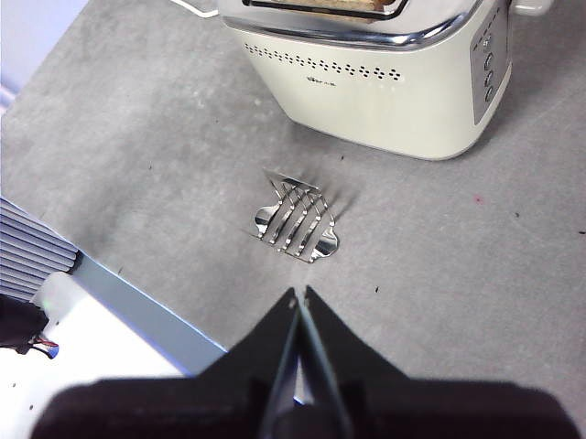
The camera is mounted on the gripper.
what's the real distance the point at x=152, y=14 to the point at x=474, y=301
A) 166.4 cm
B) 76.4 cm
B
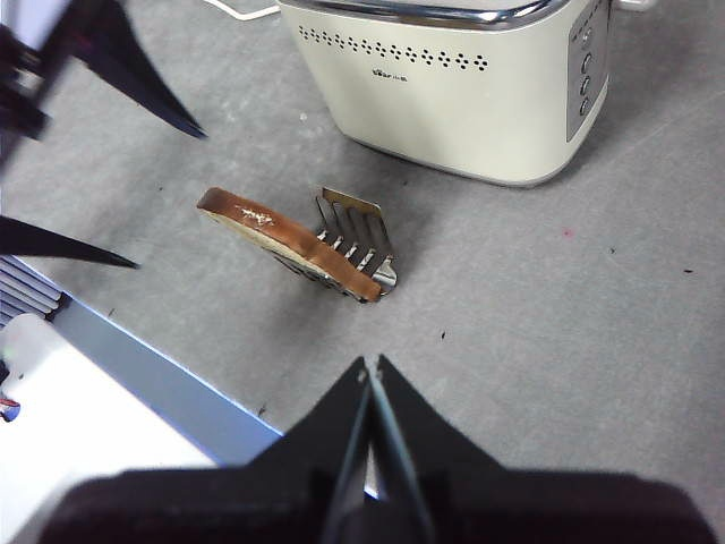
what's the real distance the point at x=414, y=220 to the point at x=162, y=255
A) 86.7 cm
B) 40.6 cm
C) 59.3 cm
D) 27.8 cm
D
